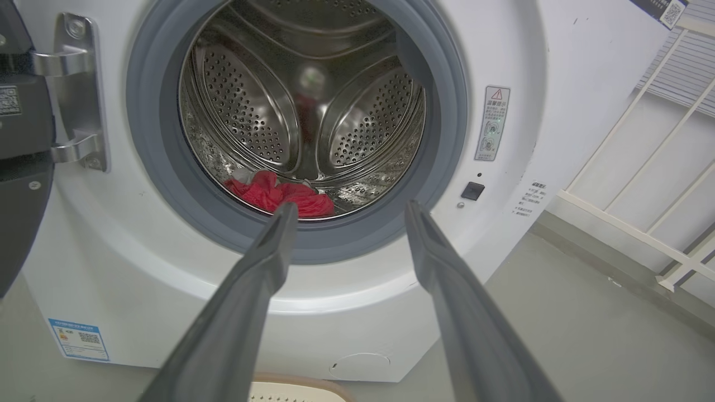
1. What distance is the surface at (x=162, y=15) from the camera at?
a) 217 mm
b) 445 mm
a
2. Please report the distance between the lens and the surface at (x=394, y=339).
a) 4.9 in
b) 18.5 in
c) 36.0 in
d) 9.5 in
b
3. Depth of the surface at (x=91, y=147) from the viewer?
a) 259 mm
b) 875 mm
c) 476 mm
a
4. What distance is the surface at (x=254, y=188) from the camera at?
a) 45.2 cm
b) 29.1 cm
a
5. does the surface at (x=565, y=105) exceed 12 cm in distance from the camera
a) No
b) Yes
b
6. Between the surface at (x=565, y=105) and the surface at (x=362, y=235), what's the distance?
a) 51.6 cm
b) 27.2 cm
b
